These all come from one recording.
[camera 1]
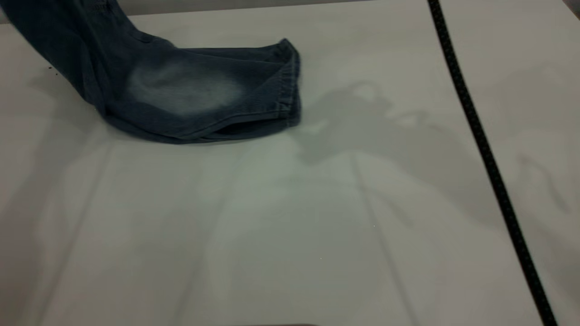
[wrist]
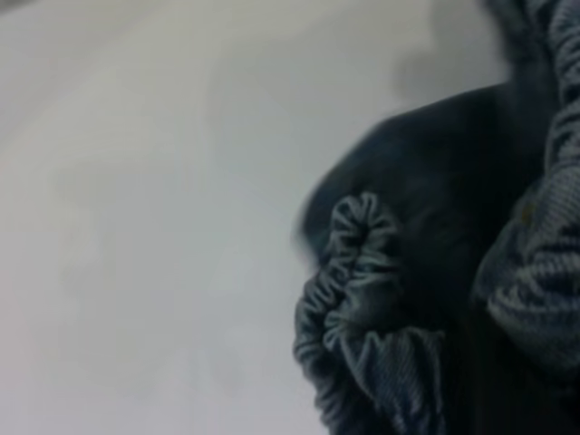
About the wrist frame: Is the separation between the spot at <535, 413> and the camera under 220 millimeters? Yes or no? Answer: Yes
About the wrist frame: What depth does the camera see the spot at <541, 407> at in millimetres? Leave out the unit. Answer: 90
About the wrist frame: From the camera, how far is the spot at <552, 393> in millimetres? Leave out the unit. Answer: 98
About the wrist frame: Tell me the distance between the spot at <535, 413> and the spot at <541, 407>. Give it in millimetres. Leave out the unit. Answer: 3
